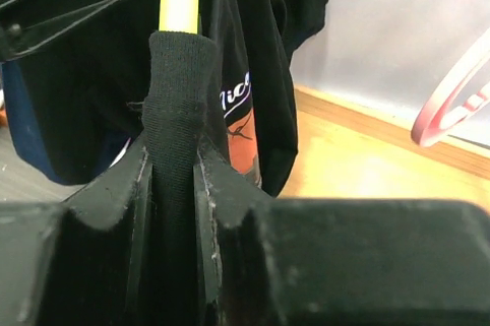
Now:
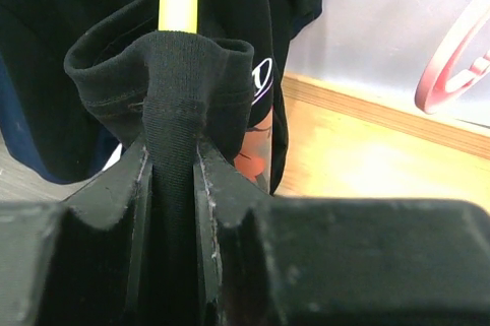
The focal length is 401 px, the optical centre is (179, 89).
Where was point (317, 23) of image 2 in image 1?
[319, 36]
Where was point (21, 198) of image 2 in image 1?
[23, 194]
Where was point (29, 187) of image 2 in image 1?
[33, 184]
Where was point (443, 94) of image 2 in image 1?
[438, 130]
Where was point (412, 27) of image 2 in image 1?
[412, 45]
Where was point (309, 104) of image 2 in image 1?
[307, 113]
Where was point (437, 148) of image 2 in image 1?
[431, 164]
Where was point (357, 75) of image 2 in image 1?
[356, 88]
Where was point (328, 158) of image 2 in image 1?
[325, 169]
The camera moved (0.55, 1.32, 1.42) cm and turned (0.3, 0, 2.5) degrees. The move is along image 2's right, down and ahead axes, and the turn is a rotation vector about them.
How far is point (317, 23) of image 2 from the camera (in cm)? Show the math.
In image 1: (319, 36)
Lens distortion: small
Without the rotation = (319, 36) rotated by (-0.3, 0, -2.5) degrees = (317, 32)
Shift in y = 32 - 23 = 9 px, too small to triangulate
Depth by eye ≈ 68.4 cm
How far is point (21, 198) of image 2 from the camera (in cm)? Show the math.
In image 1: (23, 194)
Lens distortion: small
Without the rotation = (23, 194) rotated by (-0.3, 0, -2.5) degrees = (28, 203)
Shift in x = 28 - 21 = 7 px, too small to triangulate
Depth by eye ≈ 64.6 cm
